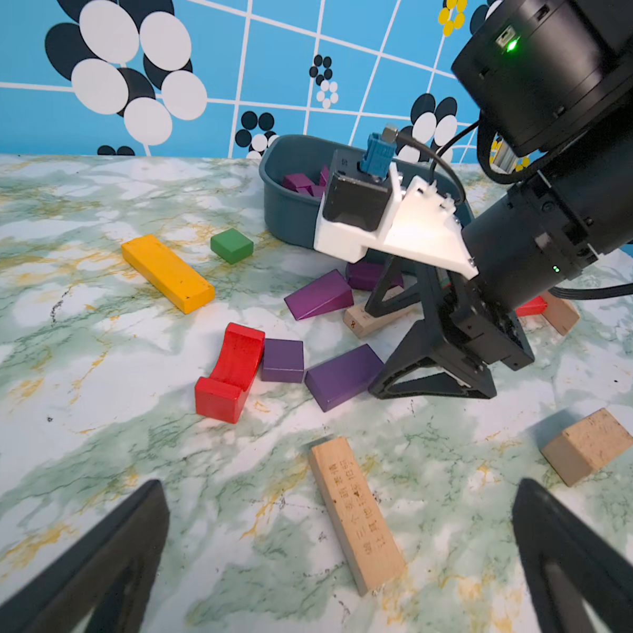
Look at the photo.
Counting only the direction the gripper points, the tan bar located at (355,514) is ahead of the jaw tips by 66 millimetres.
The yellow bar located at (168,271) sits 306 millimetres from the camera.
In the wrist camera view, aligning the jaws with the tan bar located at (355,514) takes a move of 13 millimetres right and 108 millimetres down.
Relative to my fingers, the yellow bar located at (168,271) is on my left.
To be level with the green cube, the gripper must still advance 274 millimetres.
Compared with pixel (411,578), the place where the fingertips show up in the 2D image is higher.
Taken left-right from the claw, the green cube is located 101 millimetres left.
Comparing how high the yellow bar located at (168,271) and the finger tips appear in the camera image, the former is higher.
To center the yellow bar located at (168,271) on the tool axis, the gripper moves 142 millimetres left and 32 millimetres down.
